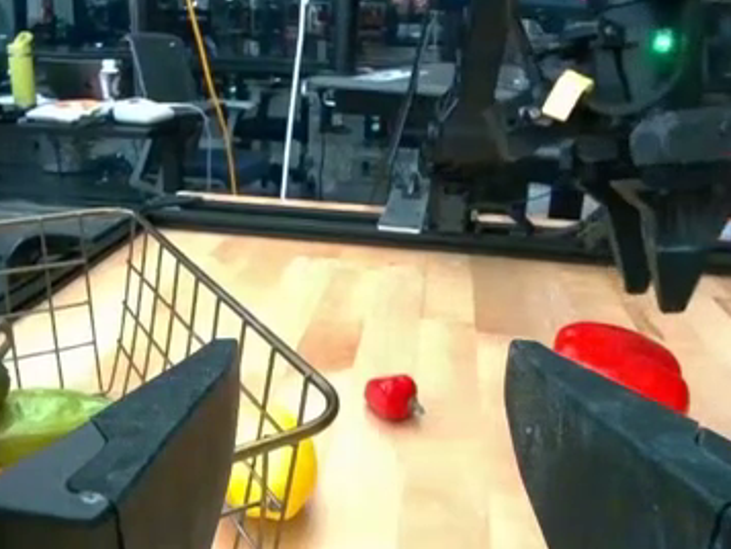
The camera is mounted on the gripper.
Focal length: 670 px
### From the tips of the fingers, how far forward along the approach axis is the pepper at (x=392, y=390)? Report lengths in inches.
10.8 inches

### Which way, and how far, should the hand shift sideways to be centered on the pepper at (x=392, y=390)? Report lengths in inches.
right by 1.4 inches

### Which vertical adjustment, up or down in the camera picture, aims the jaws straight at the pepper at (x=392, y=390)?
down

